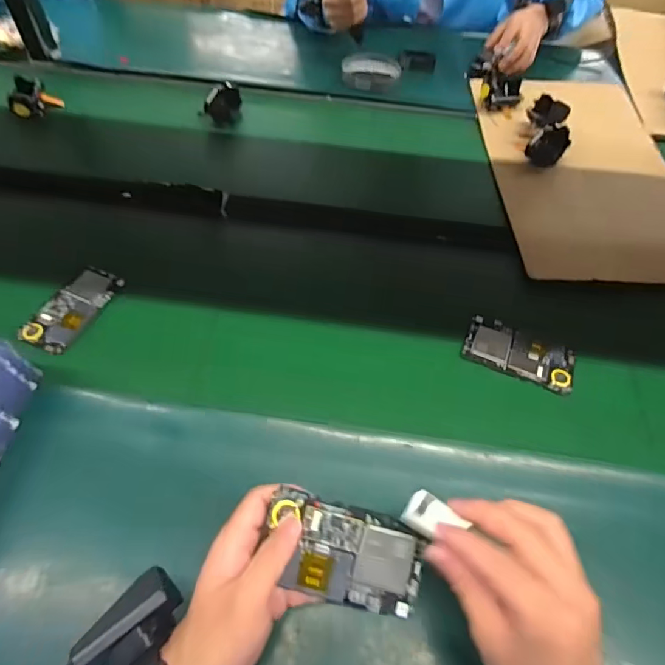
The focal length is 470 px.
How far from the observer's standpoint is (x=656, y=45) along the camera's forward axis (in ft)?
3.391

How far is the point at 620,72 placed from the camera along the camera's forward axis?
0.944 m

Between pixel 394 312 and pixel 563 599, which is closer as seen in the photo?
pixel 563 599

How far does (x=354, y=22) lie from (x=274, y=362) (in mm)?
668

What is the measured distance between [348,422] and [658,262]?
50.6 cm

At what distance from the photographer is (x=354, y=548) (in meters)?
0.356

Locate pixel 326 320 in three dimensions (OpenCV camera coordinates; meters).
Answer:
(-0.010, -0.018, 0.693)

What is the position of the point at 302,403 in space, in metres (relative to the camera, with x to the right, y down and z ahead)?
(-0.046, 0.104, 0.694)

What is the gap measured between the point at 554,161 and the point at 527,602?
66.6cm

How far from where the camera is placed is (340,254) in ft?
2.234

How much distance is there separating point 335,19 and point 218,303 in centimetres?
61.3

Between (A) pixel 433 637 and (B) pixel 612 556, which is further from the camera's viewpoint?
(B) pixel 612 556

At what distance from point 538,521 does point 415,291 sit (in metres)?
0.406

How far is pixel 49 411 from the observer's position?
48.8 cm

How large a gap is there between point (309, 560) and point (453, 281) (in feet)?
1.441

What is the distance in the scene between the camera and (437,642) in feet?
1.281

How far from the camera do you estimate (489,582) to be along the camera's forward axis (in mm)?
304

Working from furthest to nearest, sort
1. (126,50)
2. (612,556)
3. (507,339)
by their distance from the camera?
(126,50)
(507,339)
(612,556)

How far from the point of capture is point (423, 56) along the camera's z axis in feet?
3.070

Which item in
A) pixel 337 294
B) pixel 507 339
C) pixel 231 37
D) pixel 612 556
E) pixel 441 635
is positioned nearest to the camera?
pixel 441 635

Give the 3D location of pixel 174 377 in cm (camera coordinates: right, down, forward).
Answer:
(-20.5, 5.8, 60.3)

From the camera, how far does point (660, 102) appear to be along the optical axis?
2.913 ft

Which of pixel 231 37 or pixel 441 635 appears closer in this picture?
pixel 441 635
